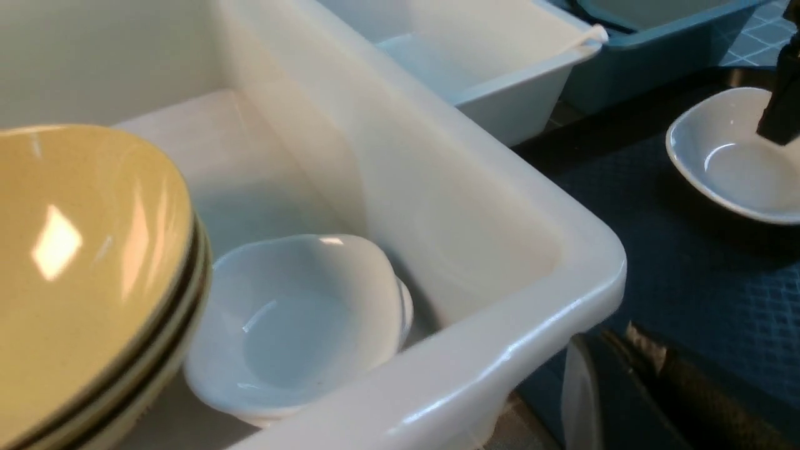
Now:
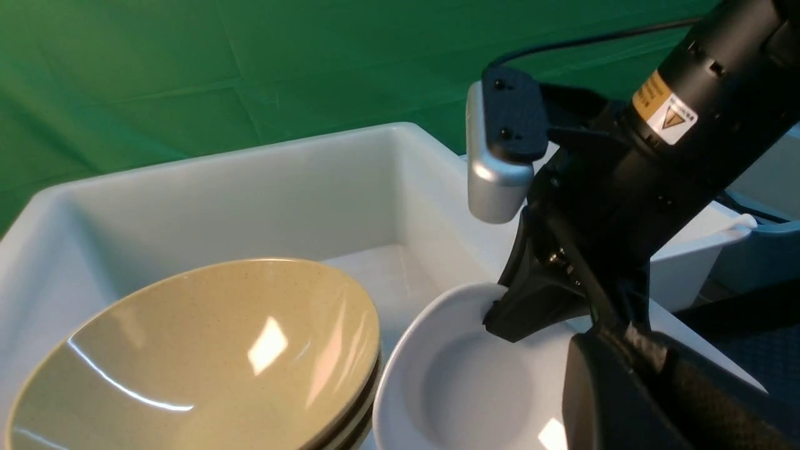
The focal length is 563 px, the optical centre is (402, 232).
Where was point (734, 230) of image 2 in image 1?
[585, 46]
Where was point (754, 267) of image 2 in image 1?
[603, 85]
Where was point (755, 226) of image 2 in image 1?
[606, 40]
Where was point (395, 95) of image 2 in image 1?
out of view
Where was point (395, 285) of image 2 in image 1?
[228, 141]
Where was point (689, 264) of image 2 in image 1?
[540, 87]
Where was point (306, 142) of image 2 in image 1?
out of view
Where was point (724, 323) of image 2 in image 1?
[573, 147]
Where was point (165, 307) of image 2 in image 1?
out of view
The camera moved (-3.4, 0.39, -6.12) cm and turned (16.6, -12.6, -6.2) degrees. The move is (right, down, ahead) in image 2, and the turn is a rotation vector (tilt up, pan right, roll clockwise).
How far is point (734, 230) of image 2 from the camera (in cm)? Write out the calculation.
Match in image 1: (585, 46)
Lens distortion: small
With the camera's turn undone = (585, 46) rotated by (-16.6, 12.6, 6.2) degrees = (734, 234)
Shift in y = 234 − 230 = 4 px, too small to triangulate
Depth by eye ≈ 46.0 cm
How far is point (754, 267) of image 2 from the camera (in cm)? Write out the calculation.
Match in image 1: (603, 85)
Lens distortion: small
With the camera's turn undone = (603, 85) rotated by (-16.6, 12.6, 6.2) degrees = (757, 276)
Shift in y = 276 − 267 = 9 px, too small to triangulate
Depth by eye ≈ 50.5 cm
